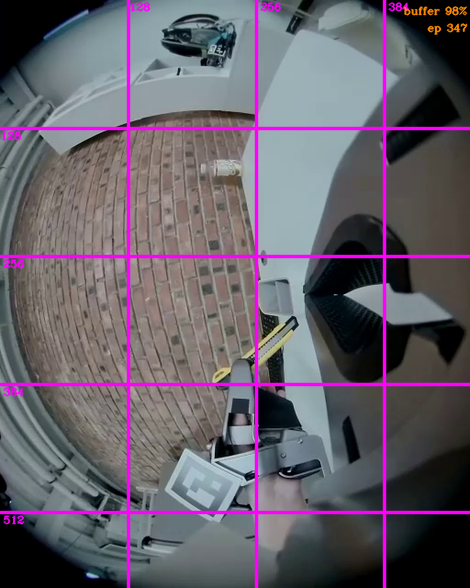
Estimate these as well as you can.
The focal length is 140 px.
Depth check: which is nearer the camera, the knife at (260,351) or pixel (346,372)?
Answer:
The nearer one is pixel (346,372).
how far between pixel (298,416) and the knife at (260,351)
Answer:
Straight line: 50.7 centimeters.
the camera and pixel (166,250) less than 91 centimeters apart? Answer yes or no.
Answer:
yes
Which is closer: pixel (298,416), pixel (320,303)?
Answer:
Pixel (320,303) is the nearer one.
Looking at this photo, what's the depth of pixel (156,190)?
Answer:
Approximately 48.9 centimeters.
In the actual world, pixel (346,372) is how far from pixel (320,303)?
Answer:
They're about 5.2 centimeters apart.
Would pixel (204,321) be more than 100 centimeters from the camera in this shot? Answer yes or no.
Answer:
no
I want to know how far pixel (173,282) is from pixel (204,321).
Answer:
I'd say 19.9 centimeters.
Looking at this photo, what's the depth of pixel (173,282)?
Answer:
Roughly 52.5 centimeters.
